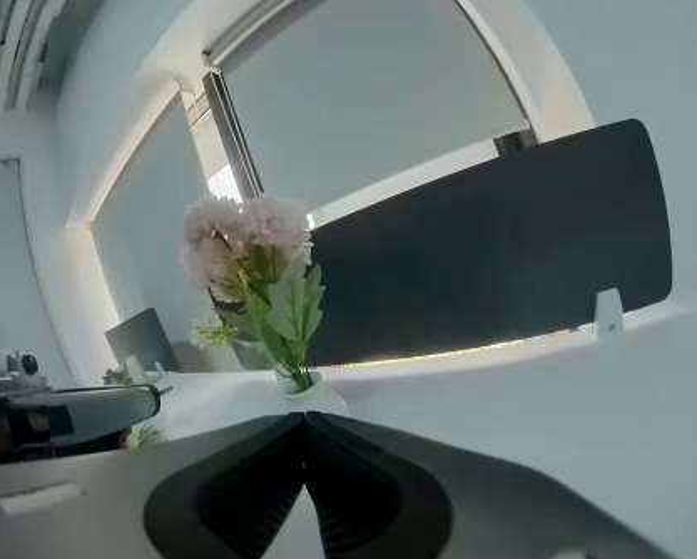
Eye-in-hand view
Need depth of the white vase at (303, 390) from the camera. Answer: Approximately 18.2 centimeters
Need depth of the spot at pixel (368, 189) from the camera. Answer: Approximately 60.0 centimeters
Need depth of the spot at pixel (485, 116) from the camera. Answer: Approximately 46.9 centimeters
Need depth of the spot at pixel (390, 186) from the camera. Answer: Approximately 58.5 centimeters
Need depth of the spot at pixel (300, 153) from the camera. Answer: Approximately 62.4 centimeters
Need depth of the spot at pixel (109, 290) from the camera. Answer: Approximately 116.8 centimeters
